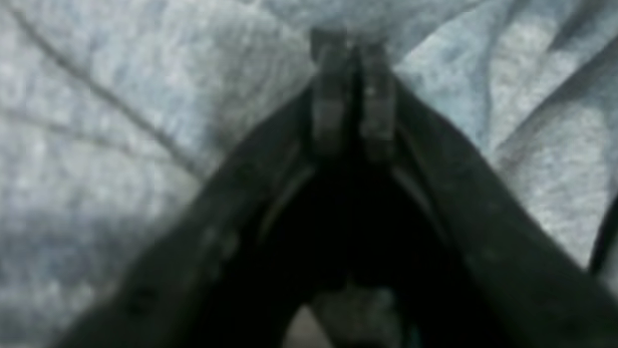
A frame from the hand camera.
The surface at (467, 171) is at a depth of 8.1 cm.
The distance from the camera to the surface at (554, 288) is 6.1 cm.
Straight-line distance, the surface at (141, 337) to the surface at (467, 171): 4.9 cm.
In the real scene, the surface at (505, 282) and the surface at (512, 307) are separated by 0.4 cm, point to point.
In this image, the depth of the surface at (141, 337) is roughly 6.1 cm.
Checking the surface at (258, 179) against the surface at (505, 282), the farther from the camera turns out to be the surface at (258, 179).
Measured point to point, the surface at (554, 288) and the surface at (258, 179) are 4.3 cm apart.
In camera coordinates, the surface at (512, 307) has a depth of 5.9 cm.
